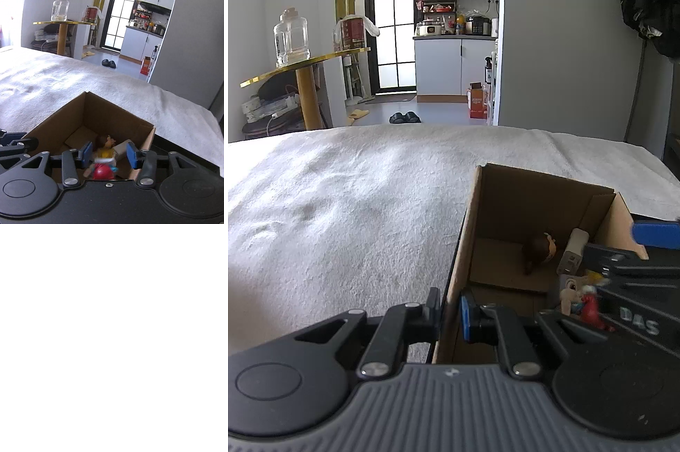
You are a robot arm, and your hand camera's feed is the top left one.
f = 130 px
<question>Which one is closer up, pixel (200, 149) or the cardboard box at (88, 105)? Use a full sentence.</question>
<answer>For pixel (200, 149) versus the cardboard box at (88, 105), closer to the camera is the cardboard box at (88, 105).</answer>
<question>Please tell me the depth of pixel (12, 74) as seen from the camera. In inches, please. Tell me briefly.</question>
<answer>The distance between the lens and pixel (12, 74) is 17.3 inches.</answer>
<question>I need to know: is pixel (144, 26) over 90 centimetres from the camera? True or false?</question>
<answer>True.</answer>
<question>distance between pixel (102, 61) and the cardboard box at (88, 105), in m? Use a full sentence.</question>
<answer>The segment joining pixel (102, 61) and the cardboard box at (88, 105) has a length of 1.985 metres.</answer>
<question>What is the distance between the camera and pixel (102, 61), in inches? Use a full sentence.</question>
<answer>The estimated depth of pixel (102, 61) from the camera is 80.4 inches.</answer>
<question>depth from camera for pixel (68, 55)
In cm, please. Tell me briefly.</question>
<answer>Along the camera's viewing axis, pixel (68, 55) is 158.0 centimetres out.</answer>
